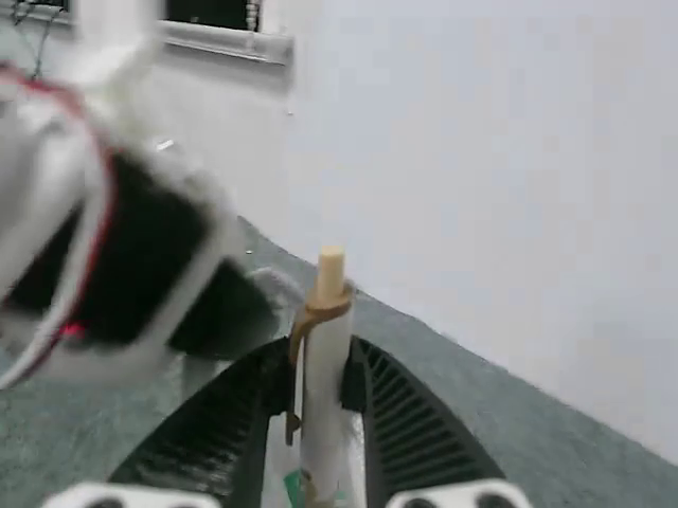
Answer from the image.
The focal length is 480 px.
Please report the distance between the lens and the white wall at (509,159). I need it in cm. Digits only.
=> 43.3
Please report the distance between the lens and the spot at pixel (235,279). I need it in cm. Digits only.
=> 12.7
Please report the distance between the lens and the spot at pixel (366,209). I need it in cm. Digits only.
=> 55.9
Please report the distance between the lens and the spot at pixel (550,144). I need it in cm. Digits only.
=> 40.6
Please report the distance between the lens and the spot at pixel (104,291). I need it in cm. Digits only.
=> 10.2
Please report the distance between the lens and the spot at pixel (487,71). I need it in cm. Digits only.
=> 42.9
